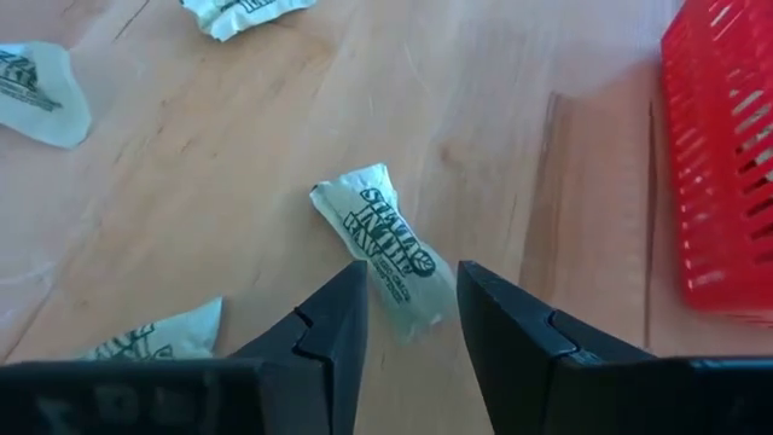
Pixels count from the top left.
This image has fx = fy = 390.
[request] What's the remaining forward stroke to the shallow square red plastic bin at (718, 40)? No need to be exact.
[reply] 2 in
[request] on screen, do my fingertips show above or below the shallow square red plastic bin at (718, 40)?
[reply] below
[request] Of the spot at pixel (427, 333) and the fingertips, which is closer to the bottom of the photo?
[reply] the spot at pixel (427, 333)
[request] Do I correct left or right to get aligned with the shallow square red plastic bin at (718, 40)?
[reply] right
